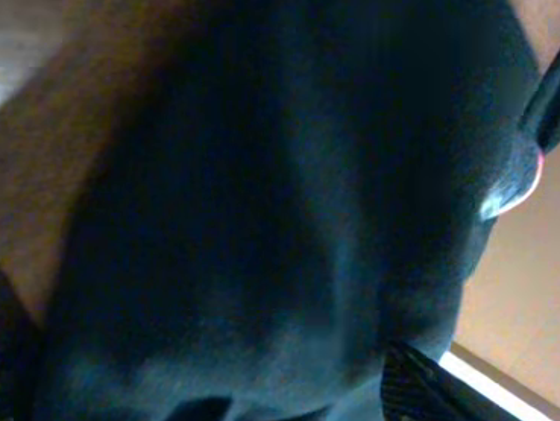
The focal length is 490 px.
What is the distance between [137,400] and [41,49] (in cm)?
5.8

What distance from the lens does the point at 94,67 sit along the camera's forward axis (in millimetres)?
74

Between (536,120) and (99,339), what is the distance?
0.672 m

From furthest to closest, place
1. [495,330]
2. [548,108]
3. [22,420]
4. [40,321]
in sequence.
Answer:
1. [495,330]
2. [548,108]
3. [40,321]
4. [22,420]

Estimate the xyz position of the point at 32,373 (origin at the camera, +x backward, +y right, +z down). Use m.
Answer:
(-0.077, -0.041, 0.027)

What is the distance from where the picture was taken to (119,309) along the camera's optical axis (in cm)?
8.2

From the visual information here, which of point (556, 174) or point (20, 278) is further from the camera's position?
point (556, 174)

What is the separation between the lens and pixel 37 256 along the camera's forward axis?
83mm

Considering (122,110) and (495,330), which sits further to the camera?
(495,330)

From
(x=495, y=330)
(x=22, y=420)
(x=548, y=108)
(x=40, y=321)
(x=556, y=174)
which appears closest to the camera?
(x=22, y=420)

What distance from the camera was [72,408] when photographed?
0.078 metres

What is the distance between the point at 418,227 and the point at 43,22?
77 mm

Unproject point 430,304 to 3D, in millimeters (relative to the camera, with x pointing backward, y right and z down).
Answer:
(-103, 29, 18)

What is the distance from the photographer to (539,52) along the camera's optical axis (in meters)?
0.440

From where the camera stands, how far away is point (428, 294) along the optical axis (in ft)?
0.335

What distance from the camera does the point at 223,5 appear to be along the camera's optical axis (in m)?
0.091

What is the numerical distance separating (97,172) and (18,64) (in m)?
0.026

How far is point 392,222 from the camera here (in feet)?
0.334

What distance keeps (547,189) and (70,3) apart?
85.7 cm

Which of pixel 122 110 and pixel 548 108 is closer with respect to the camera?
pixel 122 110

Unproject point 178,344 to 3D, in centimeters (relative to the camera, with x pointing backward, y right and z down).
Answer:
(-8.3, -1.7, 2.3)

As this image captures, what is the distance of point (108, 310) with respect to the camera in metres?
0.082
